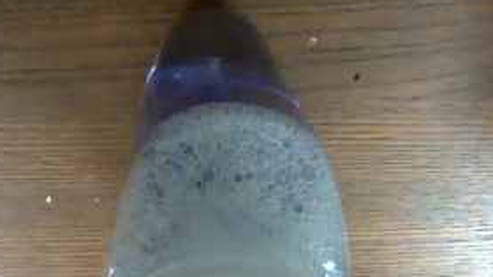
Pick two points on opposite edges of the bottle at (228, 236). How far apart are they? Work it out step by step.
Real size ~ 4.1 cm
Edge pixels: (115, 236), (344, 236)
Size in pixels = 344 - 115 = 229 px
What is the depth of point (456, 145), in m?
0.218
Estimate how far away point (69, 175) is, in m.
0.212
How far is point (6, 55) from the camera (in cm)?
19.2
